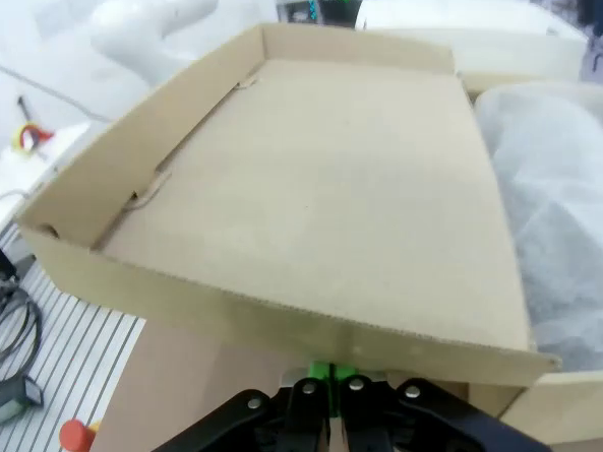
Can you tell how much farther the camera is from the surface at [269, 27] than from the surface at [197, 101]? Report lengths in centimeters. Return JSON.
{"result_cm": 10.0}
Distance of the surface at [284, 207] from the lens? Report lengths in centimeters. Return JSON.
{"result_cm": 19.0}
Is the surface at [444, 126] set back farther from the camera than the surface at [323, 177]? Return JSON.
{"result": true}
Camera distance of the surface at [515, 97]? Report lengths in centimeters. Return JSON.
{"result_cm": 29.2}
